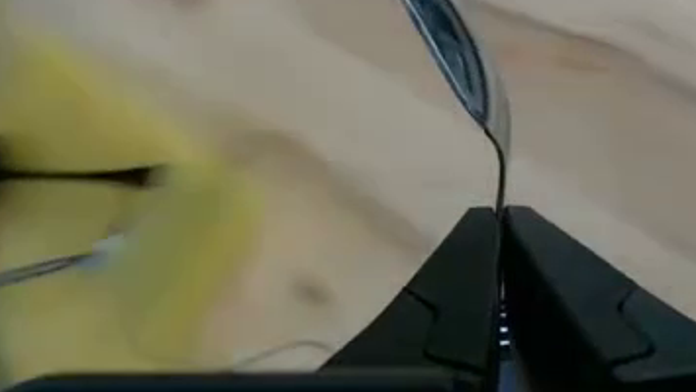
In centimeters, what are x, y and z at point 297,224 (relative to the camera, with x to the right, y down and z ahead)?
(-2.1, 1.2, 29.2)

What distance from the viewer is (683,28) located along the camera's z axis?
0.751 ft

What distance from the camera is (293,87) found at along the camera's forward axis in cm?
31.4

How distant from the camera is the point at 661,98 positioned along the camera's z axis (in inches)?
8.94

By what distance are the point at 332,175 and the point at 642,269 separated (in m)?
0.137

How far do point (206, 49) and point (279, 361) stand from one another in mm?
169

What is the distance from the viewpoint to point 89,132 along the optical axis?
1.223 feet

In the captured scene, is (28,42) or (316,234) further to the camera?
(28,42)

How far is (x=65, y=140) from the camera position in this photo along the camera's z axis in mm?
380

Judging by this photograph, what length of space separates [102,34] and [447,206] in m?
0.250

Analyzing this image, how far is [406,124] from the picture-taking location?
0.915 ft

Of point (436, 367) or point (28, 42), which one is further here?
point (28, 42)

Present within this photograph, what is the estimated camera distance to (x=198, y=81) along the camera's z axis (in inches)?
13.64

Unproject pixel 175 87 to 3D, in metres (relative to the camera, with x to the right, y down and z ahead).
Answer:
(-0.090, -0.058, 0.353)

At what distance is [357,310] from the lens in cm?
26.7

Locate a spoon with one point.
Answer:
[438, 36]

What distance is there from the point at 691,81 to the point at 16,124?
0.369 m

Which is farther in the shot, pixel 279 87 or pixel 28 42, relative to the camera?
pixel 28 42
